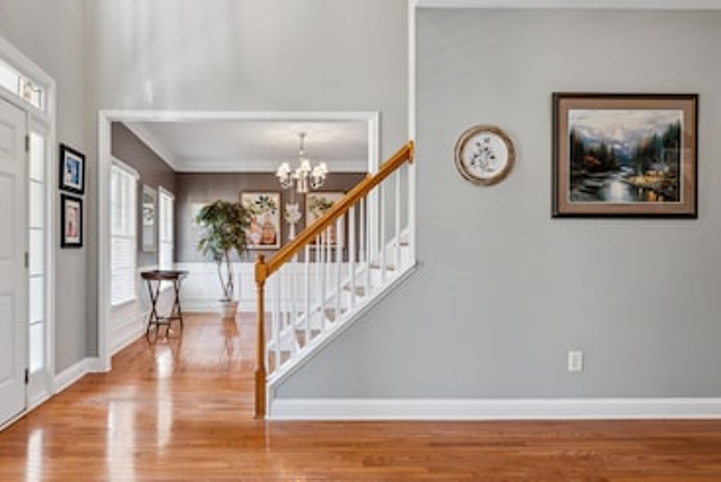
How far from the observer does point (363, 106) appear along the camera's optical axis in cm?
488

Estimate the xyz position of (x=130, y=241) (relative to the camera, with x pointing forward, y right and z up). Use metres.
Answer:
(6.70, -2.82, -0.01)

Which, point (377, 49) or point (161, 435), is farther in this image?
point (377, 49)

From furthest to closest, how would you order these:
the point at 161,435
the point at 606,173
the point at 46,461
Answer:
the point at 606,173, the point at 161,435, the point at 46,461

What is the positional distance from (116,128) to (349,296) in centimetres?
359

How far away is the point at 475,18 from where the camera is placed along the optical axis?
377 cm

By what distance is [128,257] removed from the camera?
6.60 meters

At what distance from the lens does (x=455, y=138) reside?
3720mm

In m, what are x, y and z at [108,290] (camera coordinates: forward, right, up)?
(4.68, -2.17, -0.43)

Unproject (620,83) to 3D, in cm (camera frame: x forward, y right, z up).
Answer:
(387, 154, 96)

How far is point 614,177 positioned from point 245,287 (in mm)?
6626

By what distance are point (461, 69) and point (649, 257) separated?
1631 millimetres

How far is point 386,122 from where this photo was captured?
4905 mm

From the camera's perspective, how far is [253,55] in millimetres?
4729

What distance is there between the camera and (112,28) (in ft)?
15.0

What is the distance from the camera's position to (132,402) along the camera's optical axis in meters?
3.73

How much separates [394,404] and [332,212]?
124cm

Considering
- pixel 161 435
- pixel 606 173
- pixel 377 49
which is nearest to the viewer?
pixel 161 435

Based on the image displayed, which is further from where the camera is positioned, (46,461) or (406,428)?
(406,428)

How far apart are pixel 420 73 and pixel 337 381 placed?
1966 millimetres

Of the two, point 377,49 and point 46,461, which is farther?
point 377,49

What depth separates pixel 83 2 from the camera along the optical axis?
4.47 metres

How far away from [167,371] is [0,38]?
286 centimetres
